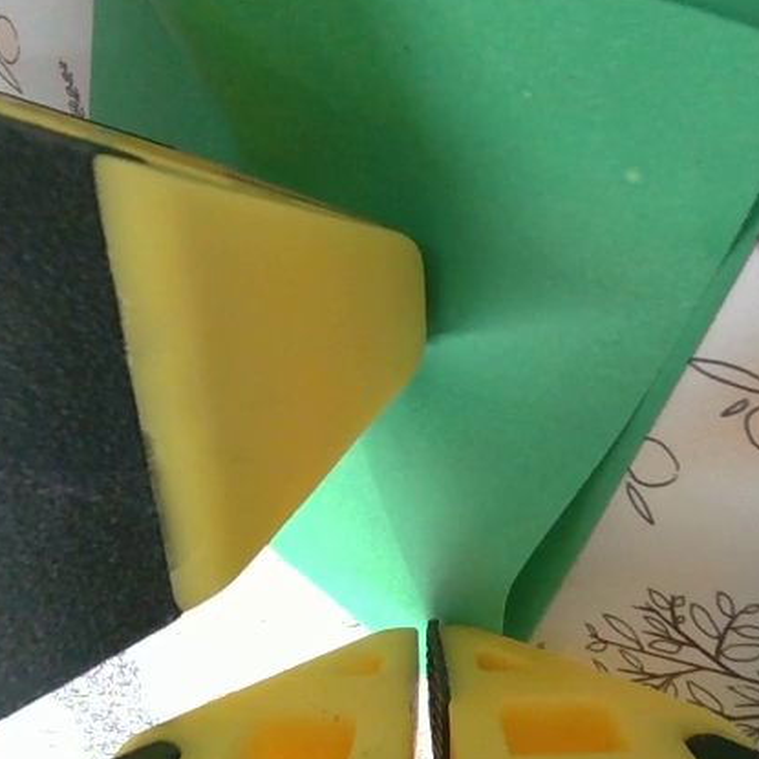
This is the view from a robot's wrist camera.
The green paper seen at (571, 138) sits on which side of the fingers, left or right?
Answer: I'm going with right.
